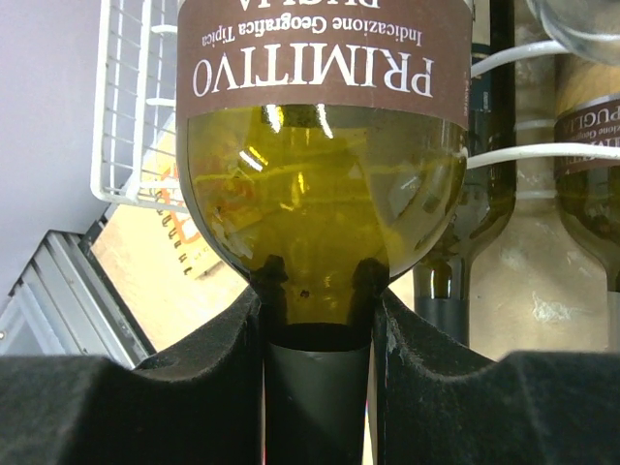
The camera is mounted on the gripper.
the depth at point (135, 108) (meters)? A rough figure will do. 0.22
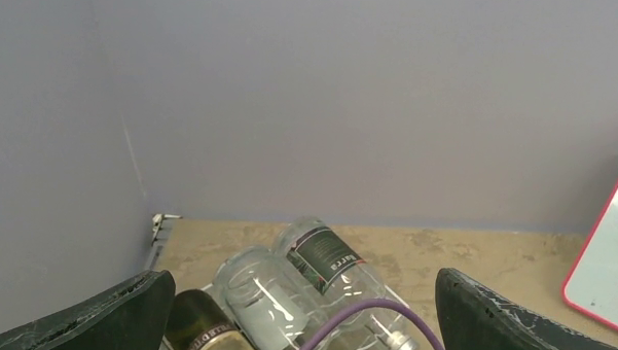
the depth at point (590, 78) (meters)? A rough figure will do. 0.69
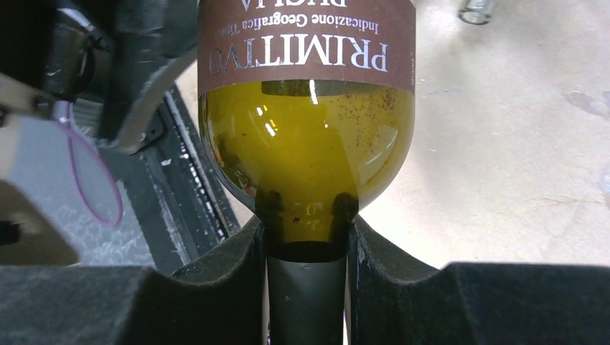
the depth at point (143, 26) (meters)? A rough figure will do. 0.14
